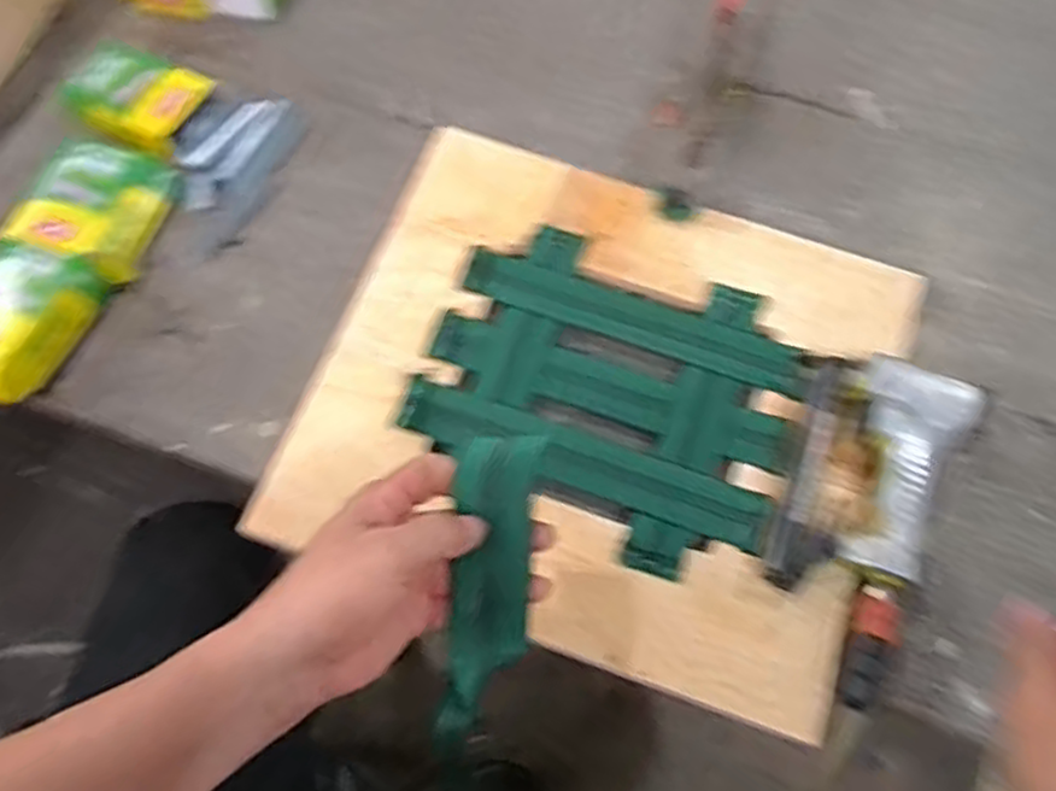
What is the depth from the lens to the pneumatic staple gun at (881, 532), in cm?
59.6
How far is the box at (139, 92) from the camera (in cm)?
75.6
